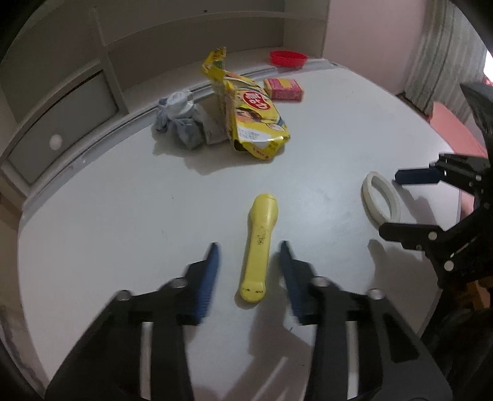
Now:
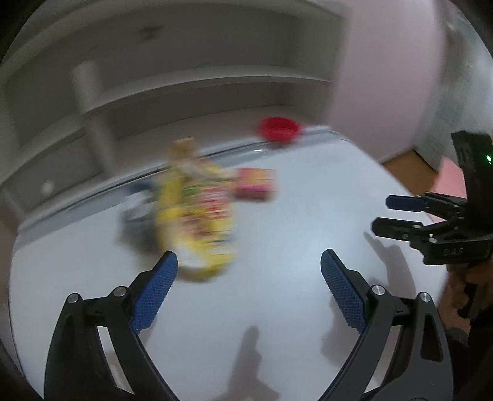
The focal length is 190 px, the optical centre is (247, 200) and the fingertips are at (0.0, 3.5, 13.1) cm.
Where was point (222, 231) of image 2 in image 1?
[270, 117]
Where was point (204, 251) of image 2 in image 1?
[264, 128]
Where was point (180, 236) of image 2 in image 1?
[239, 118]
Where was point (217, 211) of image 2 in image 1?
[260, 104]
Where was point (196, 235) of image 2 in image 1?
[252, 119]
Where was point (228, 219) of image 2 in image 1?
[274, 110]
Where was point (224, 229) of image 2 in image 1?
[274, 116]
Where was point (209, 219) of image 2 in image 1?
[256, 109]
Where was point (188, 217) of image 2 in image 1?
[239, 108]
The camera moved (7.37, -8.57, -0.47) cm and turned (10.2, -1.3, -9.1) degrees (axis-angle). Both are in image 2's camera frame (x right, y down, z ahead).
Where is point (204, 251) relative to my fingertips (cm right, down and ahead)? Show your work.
In image 1: (264, 128)
Lens distortion: small
With the camera's turn undone = (264, 128) rotated by (-10.2, 1.3, 9.1) degrees = (276, 168)
Shift in y = 168 - 251 = -83 px
Pixels from centre = 168 - 200 = -32 px
Depth = (focal length * move down - pixels from centre * move ahead) / shift = (190 * (-8.57) - (-32) * (-0.47)) / (-83) = (-1628.3 - 15.04) / (-83) = -1643.34 / (-83) = 19.8 cm
Right of the camera ≈ -4.7 cm
Down from the camera ≈ 5.6 cm
Offset = (right, down, depth) - fingertips = (-4.7, 5.6, 19.8) - (0.0, 3.5, 13.1) = (-4.7, 2.1, 6.7) cm
Would the fingertips close on that exact spot? no
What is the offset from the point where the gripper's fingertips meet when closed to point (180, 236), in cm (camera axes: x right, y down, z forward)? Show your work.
In image 1: (239, 118)
Lens distortion: too large to triangulate
Depth by eye ≈ 18.1 cm
Right of the camera ≈ -6.7 cm
Down from the camera ≈ 3.7 cm
Offset = (right, down, depth) - fingertips = (-6.7, 3.7, 18.1) - (0.0, 3.5, 13.1) = (-6.7, 0.2, 5.0) cm
Would the fingertips close on that exact spot? no
